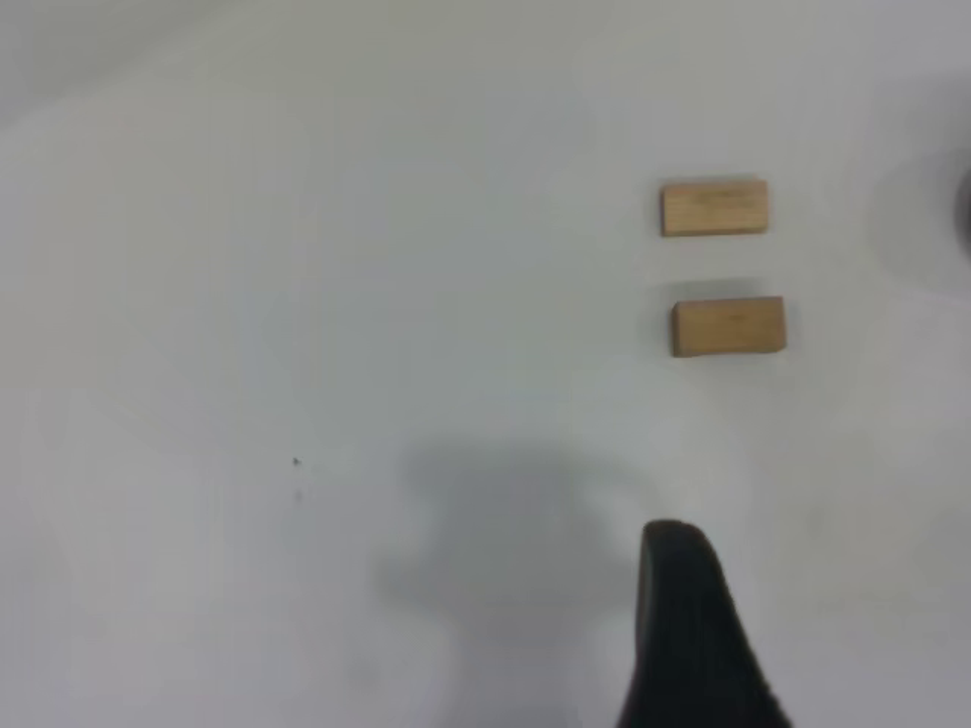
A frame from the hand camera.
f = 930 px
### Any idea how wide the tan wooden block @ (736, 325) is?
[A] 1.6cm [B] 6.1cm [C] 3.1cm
C

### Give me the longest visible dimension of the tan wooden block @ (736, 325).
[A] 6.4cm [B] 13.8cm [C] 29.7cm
A

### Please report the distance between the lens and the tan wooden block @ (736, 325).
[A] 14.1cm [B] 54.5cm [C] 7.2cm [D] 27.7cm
B

